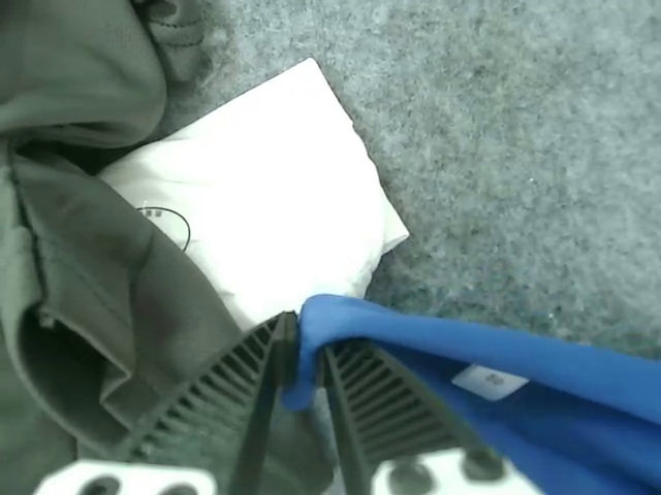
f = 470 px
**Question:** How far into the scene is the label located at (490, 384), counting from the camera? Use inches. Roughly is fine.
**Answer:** 5 in

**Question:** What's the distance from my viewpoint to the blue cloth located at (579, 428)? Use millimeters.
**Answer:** 132 mm

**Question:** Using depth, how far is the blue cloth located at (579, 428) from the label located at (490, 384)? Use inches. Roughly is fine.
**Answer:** 1 in

